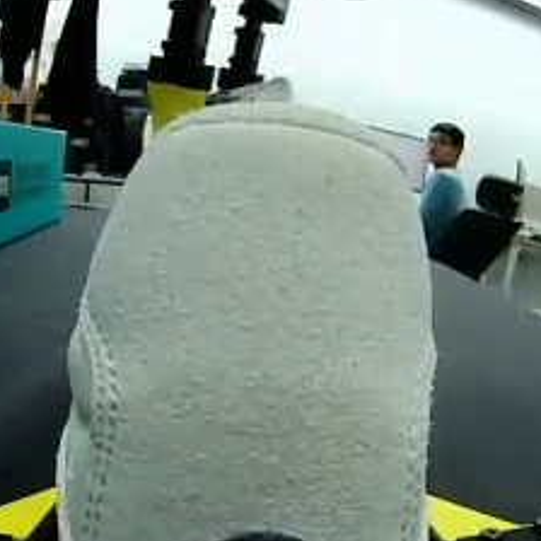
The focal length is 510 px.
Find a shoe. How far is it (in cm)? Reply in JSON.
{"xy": [245, 315], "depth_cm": 7.3}
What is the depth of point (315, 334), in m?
0.07
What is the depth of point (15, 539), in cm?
7.5
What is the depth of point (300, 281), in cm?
7.3
